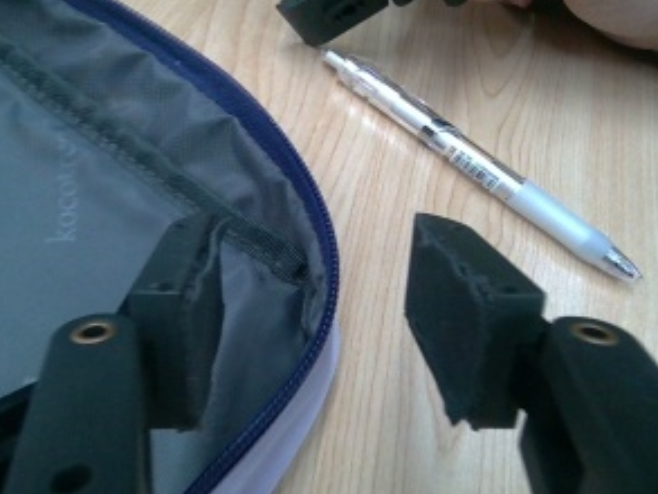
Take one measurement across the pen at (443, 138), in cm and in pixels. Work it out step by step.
True size ≈ 14.9 cm
Opposite edges: (324, 51), (637, 280)
Apparent size = √((637 - 324)² + (280 - 51)²) = 388 px
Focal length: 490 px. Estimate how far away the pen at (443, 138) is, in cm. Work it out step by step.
Distance from the camera = focal length · true size / apparent size = 490 · 14.9 / 388 = 18.8 cm
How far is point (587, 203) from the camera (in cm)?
19.7
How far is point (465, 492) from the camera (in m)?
0.142
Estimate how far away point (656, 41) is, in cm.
22.1
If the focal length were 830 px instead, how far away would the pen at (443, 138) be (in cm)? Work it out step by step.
Distance from the camera = focal length · true size / apparent size = 830 · 14.9 / 388 = 31.9 cm
